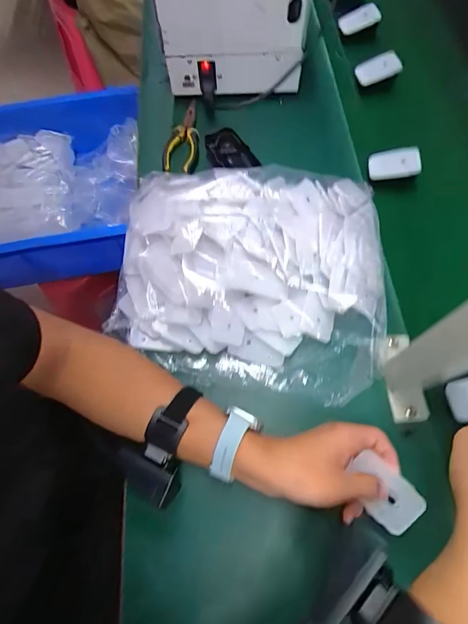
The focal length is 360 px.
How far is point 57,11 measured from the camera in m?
1.224

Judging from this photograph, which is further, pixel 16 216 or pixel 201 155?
pixel 16 216

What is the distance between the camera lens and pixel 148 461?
14.15 inches

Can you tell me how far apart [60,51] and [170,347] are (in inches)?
57.29

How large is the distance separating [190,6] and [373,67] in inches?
12.56

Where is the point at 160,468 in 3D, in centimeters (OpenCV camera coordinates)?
(-7.2, 15.3, 35.6)

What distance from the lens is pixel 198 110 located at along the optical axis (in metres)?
0.635

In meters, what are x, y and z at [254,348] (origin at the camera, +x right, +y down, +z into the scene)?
(0.025, 0.044, 0.445)

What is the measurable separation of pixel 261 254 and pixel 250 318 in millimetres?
78

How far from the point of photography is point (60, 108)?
85.9 cm

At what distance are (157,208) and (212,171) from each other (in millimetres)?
100

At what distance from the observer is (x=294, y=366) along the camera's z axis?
0.440 meters

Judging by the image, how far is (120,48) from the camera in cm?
125.1

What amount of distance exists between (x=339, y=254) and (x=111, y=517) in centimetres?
38.6

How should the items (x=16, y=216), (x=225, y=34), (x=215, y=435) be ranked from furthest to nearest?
(x=16, y=216) > (x=225, y=34) > (x=215, y=435)

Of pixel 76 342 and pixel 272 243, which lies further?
pixel 272 243

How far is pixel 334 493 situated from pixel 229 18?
2.037ft

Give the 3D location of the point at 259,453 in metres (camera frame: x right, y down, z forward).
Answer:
(0.024, 0.133, 0.341)

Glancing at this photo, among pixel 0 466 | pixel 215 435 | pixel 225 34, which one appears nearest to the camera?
pixel 215 435

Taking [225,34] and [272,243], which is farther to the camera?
[225,34]

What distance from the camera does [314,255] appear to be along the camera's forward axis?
0.447 meters

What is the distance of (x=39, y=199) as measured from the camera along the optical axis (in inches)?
29.62

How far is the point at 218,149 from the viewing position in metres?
0.572
